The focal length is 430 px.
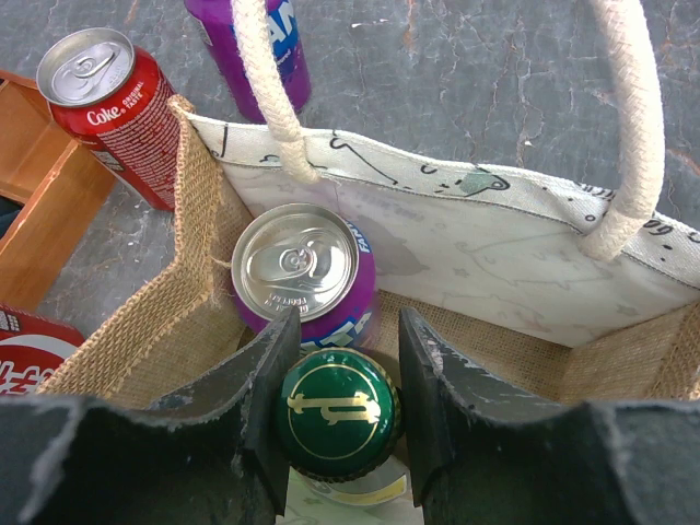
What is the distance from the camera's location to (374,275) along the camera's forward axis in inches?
7.34

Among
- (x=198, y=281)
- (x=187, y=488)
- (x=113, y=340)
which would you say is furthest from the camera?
(x=198, y=281)

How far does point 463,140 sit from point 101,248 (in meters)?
0.286

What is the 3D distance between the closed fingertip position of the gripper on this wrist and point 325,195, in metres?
0.061

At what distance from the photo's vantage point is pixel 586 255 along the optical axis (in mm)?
152

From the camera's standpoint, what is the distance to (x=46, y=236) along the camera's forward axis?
294 mm

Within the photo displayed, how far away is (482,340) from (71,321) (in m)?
0.283

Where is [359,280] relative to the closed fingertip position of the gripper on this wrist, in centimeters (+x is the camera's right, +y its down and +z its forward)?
(0.3, -1.1, 2.7)

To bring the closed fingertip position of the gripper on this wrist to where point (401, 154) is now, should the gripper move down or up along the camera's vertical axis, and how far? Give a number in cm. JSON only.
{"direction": "up", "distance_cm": 5.6}

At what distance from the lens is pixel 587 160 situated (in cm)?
31.0

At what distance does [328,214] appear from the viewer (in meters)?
0.180

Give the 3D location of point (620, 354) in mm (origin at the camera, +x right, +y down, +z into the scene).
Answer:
(117, 41, 187)

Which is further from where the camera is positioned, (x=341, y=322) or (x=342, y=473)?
(x=341, y=322)

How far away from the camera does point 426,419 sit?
85 millimetres

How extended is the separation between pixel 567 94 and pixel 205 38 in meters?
0.270

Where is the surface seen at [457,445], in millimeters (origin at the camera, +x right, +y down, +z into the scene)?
(15, 26, 61)

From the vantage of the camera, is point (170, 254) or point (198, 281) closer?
point (198, 281)

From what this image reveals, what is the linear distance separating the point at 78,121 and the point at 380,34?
0.254 meters

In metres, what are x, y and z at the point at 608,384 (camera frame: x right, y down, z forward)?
(0.112, 0.054, 0.187)

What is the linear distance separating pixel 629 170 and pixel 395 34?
0.999ft

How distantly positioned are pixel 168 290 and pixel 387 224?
9.8 cm

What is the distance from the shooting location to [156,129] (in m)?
0.248

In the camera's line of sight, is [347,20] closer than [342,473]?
No

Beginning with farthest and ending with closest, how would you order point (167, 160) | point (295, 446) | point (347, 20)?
point (347, 20), point (167, 160), point (295, 446)

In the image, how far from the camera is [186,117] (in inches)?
6.18

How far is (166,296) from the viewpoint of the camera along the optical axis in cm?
15.4

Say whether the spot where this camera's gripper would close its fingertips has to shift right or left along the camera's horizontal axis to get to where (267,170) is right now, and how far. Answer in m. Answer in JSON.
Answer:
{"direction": "left", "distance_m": 0.035}
